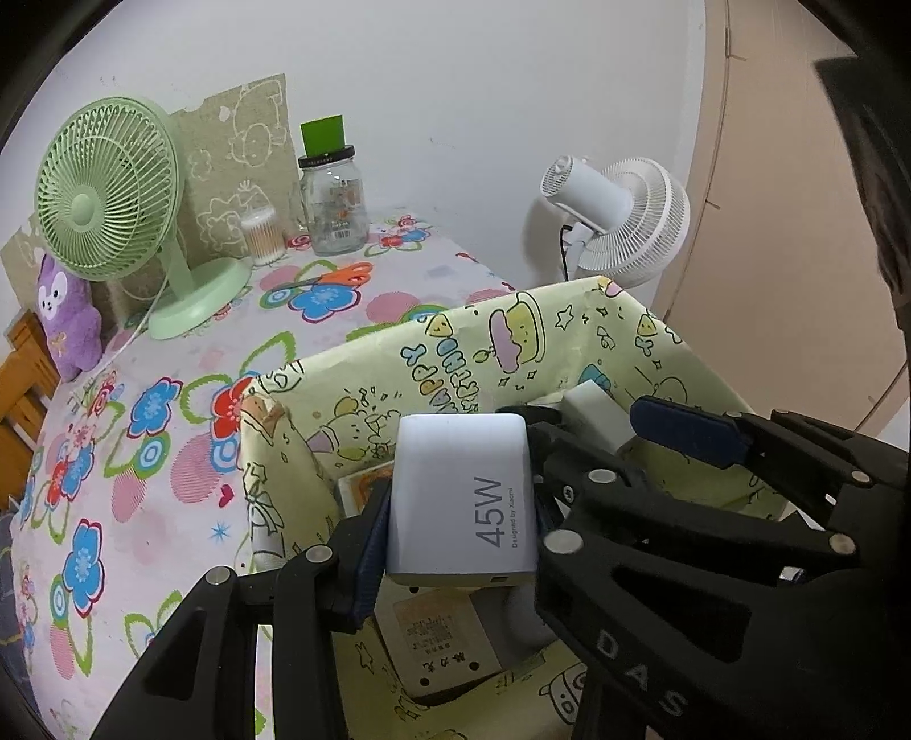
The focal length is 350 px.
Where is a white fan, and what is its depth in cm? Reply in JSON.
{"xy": [631, 209], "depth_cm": 51.3}
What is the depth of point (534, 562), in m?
0.09
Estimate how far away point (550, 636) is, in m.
0.13
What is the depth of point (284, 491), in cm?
11.5
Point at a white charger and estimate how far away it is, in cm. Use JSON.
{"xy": [463, 525], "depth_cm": 9.7}
